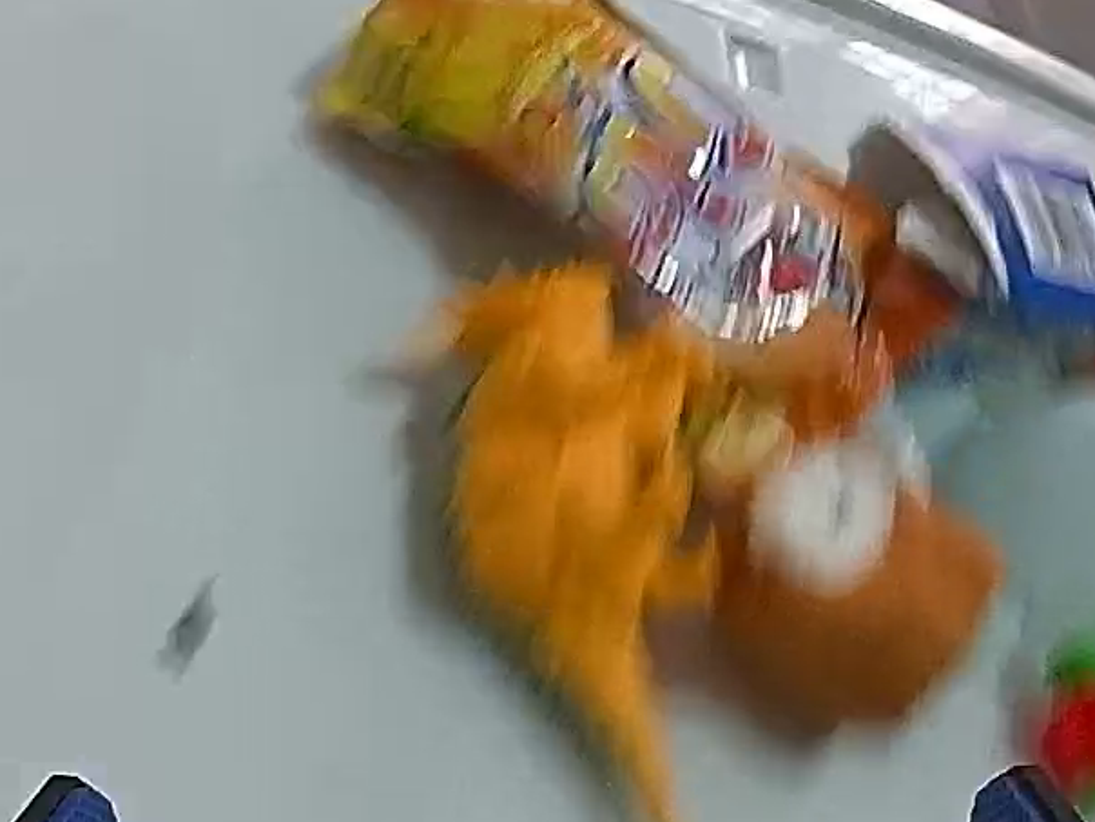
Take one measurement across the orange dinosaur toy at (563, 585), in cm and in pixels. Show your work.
Real span ≈ 4.3 cm
Opposite edges: (473, 593), (715, 574)
Span in the image = √((715 - 473)² + (593 - 574)²) = 243 px
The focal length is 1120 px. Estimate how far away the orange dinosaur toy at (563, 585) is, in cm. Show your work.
Distance from the camera = focal length · real span / span in the image = 1120 · 4.3 / 243 = 19.8 cm
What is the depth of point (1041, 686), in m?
0.243
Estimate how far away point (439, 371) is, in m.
0.229
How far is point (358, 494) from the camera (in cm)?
20.8
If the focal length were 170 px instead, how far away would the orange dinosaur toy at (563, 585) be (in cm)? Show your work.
Distance from the camera = focal length · real span / span in the image = 170 · 4.3 / 243 = 3.0 cm
